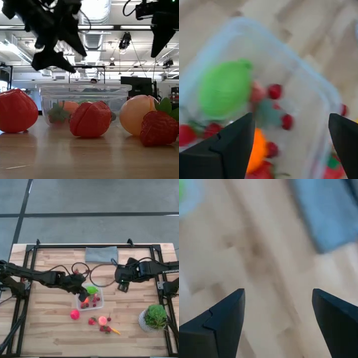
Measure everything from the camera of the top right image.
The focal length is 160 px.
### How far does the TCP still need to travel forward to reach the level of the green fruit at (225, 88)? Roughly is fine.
6cm forward.

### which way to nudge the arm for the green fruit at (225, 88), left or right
For the green fruit at (225, 88), it's left.

